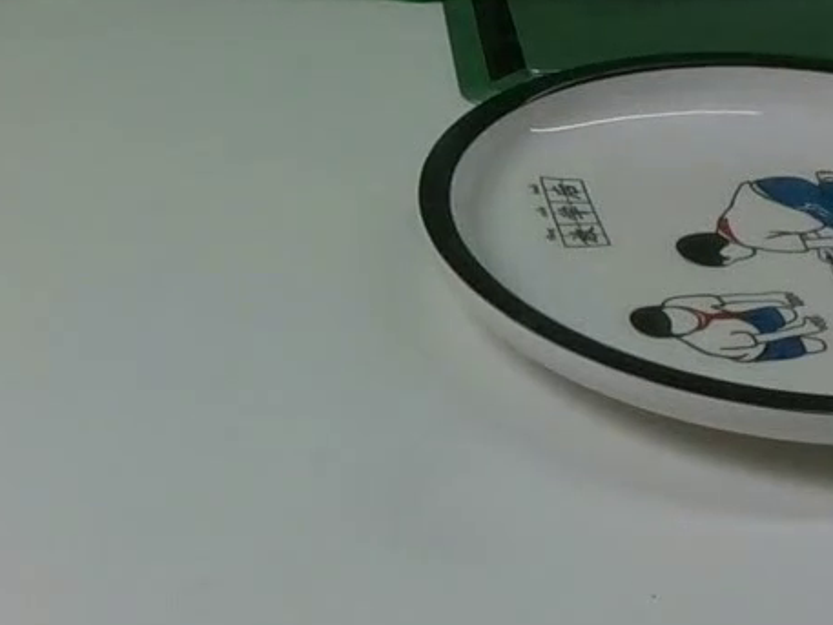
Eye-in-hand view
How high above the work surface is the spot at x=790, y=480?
0 cm.
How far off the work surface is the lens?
23 cm.
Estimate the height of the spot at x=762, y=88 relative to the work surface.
2 cm.
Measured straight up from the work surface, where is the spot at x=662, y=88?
2 cm.
